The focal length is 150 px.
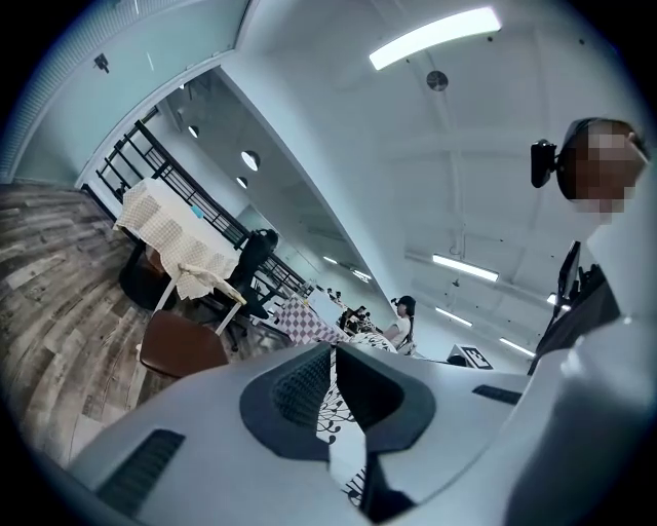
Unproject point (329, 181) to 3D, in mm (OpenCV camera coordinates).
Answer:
(-44, -1369, 2350)

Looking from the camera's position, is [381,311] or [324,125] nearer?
[324,125]

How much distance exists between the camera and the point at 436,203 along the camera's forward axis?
2.621 m

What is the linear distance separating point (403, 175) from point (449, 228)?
1477 mm

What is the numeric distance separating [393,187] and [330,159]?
1.559m

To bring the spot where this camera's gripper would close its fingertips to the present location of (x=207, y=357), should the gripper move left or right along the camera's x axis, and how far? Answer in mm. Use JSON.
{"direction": "left", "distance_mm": 577}

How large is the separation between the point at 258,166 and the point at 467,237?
480.9 centimetres

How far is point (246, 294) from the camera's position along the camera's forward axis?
1368 millimetres

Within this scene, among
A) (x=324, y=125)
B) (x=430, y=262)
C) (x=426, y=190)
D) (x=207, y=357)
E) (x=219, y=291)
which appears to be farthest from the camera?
(x=430, y=262)

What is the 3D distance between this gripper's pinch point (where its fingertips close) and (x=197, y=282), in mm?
1179

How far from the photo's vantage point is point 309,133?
75.52 inches

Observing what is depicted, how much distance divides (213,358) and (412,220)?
157.78 inches

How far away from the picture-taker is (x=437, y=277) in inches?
156.71

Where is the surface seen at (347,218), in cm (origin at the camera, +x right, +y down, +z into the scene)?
(29.0, -86.3, 277.6)

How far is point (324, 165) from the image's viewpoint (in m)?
2.231

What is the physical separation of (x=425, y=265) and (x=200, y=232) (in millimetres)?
4711

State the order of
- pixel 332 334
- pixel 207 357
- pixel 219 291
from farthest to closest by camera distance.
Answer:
pixel 332 334
pixel 219 291
pixel 207 357

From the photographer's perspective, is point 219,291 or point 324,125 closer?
point 219,291

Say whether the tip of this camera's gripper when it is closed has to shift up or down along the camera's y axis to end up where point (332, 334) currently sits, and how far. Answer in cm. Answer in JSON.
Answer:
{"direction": "down", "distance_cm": 74.1}

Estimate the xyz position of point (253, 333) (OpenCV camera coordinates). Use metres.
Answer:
(-1.052, 0.913, 1.855)

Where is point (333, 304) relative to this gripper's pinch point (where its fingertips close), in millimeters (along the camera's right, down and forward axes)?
(10, 438, 1792)

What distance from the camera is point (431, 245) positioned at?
11.385 feet

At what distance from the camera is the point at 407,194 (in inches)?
115.69

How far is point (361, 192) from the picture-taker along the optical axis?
2.836m

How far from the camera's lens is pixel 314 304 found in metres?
2.000

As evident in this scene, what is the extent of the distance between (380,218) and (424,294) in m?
3.471

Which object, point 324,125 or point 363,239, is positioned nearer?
point 324,125
